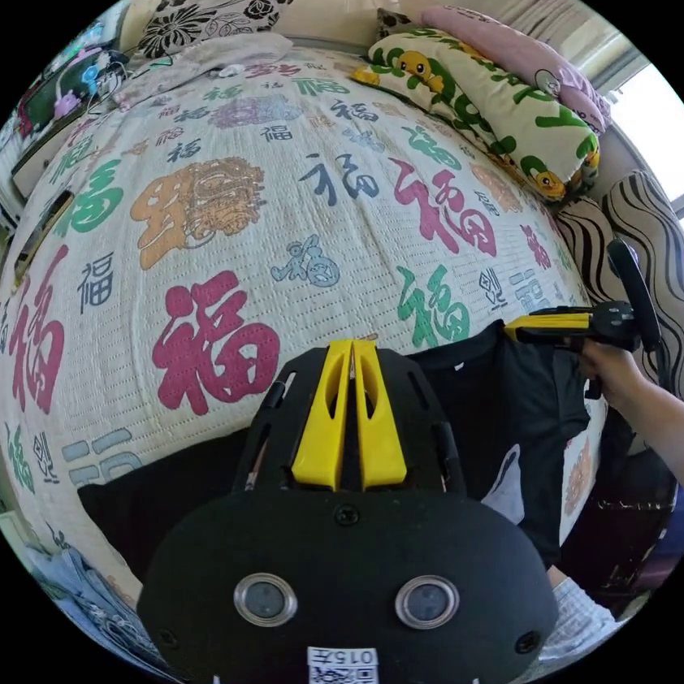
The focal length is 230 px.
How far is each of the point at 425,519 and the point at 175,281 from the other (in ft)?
1.08

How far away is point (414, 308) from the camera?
0.31 meters

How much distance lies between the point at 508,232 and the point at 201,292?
0.68m

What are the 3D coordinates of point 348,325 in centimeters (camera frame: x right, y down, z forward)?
(0.7, -2.0, 28.0)

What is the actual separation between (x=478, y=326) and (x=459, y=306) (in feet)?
0.16

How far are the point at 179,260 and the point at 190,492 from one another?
283mm

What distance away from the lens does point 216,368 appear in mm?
233

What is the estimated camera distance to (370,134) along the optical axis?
39.9 centimetres

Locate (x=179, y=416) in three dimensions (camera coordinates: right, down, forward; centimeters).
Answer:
(-18.3, 8.3, 21.1)

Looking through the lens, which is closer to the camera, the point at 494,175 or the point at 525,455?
the point at 525,455

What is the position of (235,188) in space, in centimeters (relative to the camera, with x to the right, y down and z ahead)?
(-17.2, -23.8, 28.9)

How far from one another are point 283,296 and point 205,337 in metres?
0.10

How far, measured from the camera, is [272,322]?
26.0 cm

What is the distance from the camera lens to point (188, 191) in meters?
0.27

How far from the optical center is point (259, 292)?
0.869 ft

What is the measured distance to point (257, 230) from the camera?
281mm

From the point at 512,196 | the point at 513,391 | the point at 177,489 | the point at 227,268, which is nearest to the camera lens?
the point at 177,489

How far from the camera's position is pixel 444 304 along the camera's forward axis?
0.32 metres

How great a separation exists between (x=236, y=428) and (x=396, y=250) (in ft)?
1.05

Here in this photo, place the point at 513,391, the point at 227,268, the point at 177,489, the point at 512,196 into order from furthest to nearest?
the point at 512,196 → the point at 513,391 → the point at 227,268 → the point at 177,489

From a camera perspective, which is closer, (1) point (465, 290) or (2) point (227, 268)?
(2) point (227, 268)

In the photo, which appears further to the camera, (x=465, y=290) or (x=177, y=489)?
(x=465, y=290)

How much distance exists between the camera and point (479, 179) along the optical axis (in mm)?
494
